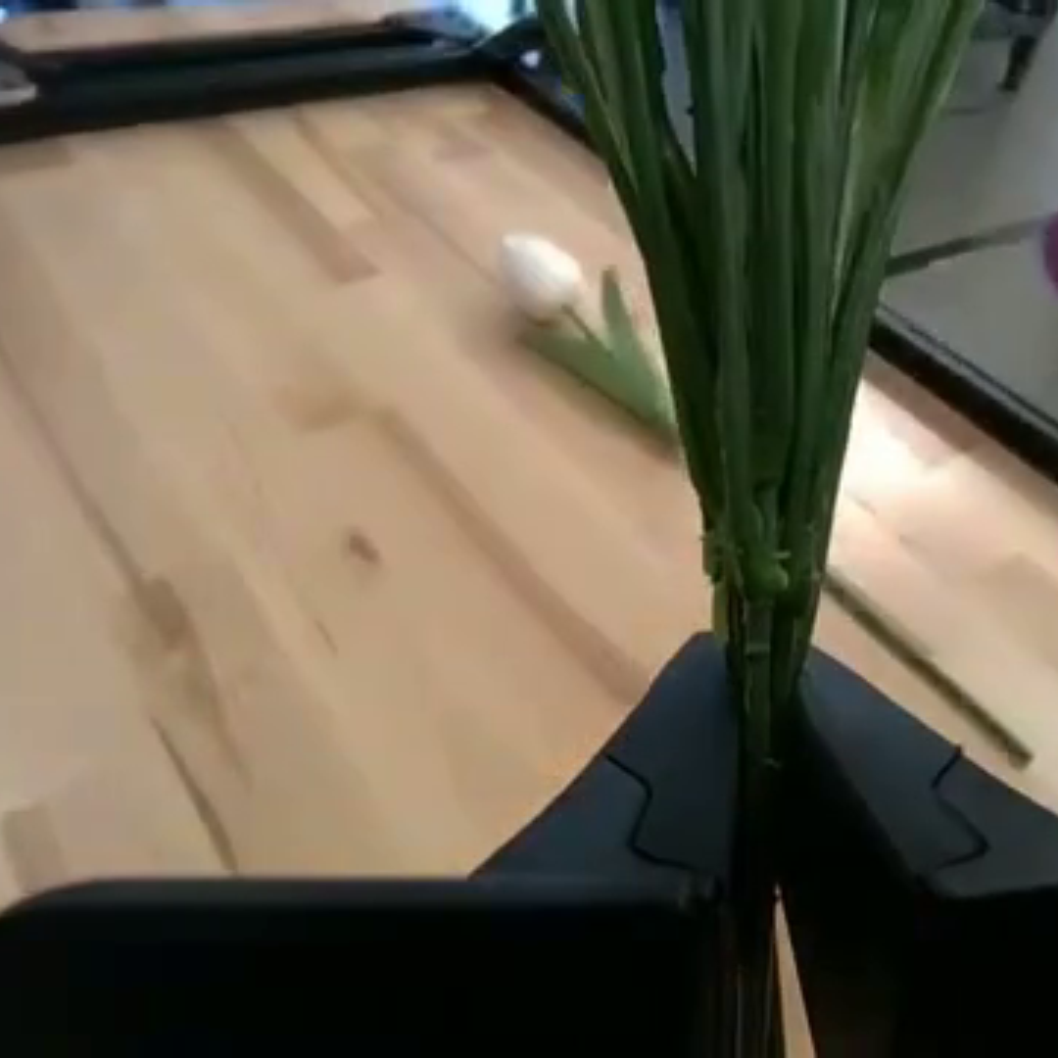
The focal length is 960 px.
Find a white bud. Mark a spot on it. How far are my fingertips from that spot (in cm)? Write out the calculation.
Where the fingertips would meet: at (766, 682), depth: about 10.9 cm
White bud: at (539, 265), depth: about 45.0 cm
Forward = object depth - fingertip depth = 45.0 - 10.9 = 34.1 cm
Right of the fingertips: about -7.3 cm
Down from the fingertips: about -13.8 cm
Total distance = sqrt(forward^2 + right^2 + down^2) = sqrt(34.1^2 + (-7.3)^2 + (-13.8)^2) = 37.5 cm
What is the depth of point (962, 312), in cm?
223.7
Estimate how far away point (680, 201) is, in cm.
8.4
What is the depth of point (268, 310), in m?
0.44
